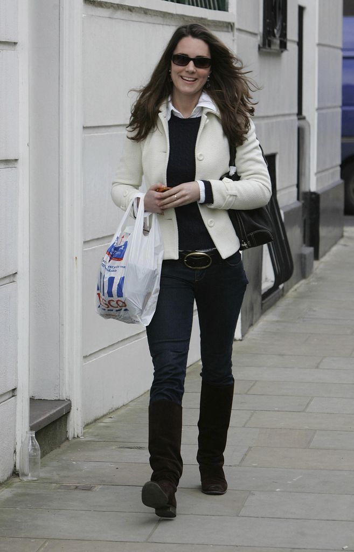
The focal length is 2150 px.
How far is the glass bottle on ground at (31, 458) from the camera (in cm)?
932.0
